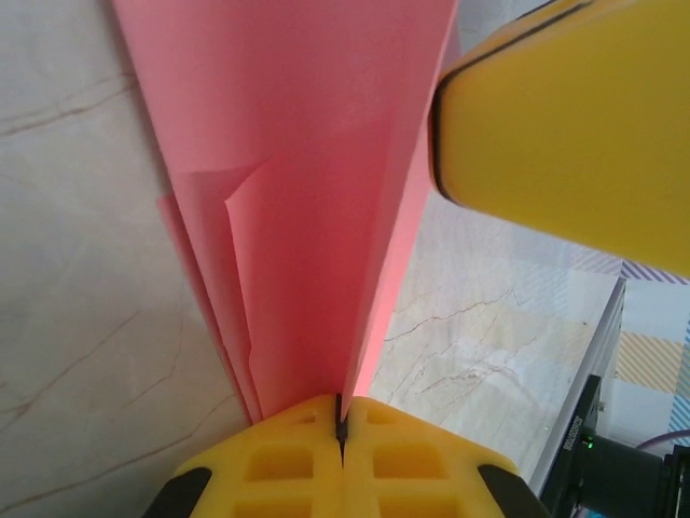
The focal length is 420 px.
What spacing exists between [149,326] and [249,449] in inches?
1.01

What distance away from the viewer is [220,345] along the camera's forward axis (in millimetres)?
72

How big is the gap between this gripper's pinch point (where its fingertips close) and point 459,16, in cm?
11.4

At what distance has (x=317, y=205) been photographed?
3.03 inches

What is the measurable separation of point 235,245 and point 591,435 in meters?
0.423

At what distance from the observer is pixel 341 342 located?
0.288 ft

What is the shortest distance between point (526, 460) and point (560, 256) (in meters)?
0.131

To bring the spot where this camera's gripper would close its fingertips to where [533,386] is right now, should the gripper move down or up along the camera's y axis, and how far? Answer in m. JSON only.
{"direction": "down", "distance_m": 0.040}

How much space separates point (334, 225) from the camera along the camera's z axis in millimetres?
80

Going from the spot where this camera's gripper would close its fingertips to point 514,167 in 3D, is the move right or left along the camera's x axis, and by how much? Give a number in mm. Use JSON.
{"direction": "right", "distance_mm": 18}

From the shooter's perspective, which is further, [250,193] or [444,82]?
[250,193]

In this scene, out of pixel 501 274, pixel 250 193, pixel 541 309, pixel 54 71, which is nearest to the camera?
pixel 54 71

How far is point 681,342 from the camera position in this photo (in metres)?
0.555

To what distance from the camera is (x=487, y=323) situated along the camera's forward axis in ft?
0.569

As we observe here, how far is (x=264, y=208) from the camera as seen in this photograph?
72 millimetres

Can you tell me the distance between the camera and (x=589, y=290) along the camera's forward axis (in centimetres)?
36.1

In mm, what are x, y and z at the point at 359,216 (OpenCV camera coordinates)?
(4, -8, 81)

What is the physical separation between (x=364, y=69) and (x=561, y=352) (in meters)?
0.294

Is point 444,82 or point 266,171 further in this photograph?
point 266,171

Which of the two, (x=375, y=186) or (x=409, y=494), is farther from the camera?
(x=375, y=186)

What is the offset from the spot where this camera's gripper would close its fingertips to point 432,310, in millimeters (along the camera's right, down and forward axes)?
(29, -20, 40)

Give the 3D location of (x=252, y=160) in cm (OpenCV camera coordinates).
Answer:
(-1.4, -1.6, 6.9)

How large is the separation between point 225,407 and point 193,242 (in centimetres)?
3.1

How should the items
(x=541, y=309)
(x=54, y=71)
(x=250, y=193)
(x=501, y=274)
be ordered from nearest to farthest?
(x=54, y=71), (x=250, y=193), (x=501, y=274), (x=541, y=309)

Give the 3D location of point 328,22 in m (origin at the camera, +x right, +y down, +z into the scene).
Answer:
(-0.002, -0.039, 0.068)

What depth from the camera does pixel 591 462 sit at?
356mm
